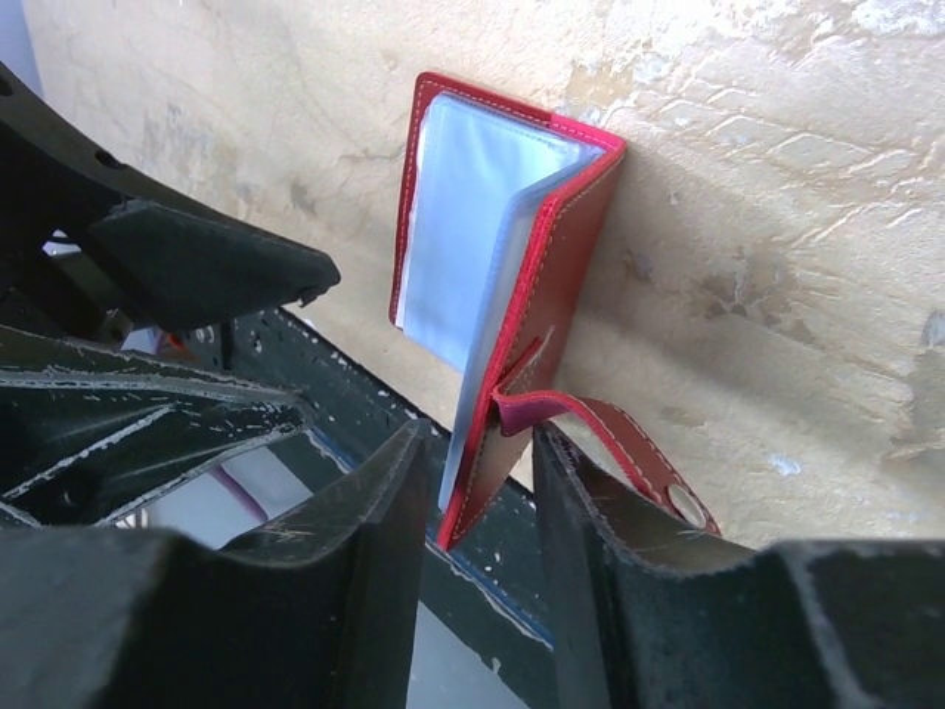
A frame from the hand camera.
Q: Say the depth of the card holder located at [474, 141]. Give it in metres.
A: Around 0.191 m.
Q: Could you work out how far sideways the hand must move to line up with the card holder located at [474, 141]? Give it in metres.
A: It comes to 0.002 m to the left.
